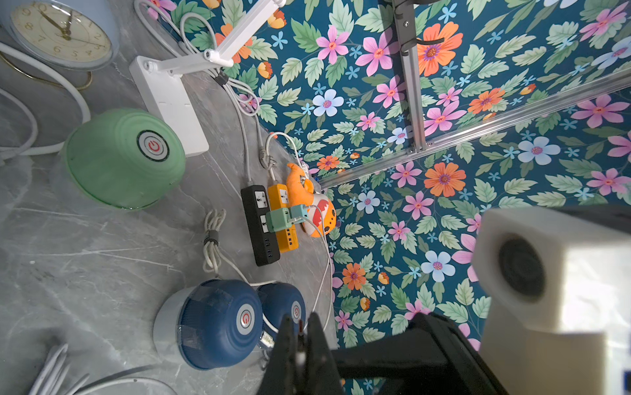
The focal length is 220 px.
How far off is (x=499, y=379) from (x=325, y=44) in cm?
55.1

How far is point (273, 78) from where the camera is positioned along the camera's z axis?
0.54 metres

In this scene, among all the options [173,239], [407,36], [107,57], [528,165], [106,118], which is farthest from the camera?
[528,165]

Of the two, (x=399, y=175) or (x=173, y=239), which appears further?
(x=399, y=175)

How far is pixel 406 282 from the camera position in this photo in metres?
0.72

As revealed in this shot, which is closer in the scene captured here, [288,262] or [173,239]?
[173,239]

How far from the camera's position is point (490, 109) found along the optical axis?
0.66 metres

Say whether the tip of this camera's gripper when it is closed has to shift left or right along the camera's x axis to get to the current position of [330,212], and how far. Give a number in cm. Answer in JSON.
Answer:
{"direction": "right", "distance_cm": 7.4}

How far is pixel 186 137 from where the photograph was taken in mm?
352

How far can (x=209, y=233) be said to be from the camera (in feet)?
1.14

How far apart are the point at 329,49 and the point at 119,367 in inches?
23.58

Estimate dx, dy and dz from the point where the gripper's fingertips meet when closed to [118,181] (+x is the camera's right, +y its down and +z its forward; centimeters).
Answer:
(-16.3, -6.4, 9.7)

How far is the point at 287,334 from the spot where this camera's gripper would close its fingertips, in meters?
0.02

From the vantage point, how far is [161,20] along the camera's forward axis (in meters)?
0.39

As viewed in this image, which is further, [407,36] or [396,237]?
[396,237]

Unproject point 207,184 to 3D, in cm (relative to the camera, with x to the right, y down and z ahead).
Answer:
(-17.4, -2.5, 39.5)

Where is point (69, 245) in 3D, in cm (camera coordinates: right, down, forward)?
(-23.6, 4.3, 22.0)

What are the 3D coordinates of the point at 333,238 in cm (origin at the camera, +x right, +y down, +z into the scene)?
(11.2, 14.9, 88.8)

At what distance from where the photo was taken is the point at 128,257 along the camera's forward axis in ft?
0.86

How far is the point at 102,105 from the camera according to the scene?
0.909 ft

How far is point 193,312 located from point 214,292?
0.03 meters

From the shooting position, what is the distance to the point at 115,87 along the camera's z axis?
0.30 m

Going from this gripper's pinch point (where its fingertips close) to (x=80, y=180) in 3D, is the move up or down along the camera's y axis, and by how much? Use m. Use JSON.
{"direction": "up", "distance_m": 0.066}

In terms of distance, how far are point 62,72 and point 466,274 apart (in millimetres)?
917

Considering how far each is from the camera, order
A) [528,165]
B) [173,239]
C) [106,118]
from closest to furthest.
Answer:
[106,118] → [173,239] → [528,165]

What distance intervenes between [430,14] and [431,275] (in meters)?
0.64

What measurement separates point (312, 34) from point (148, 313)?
534 millimetres
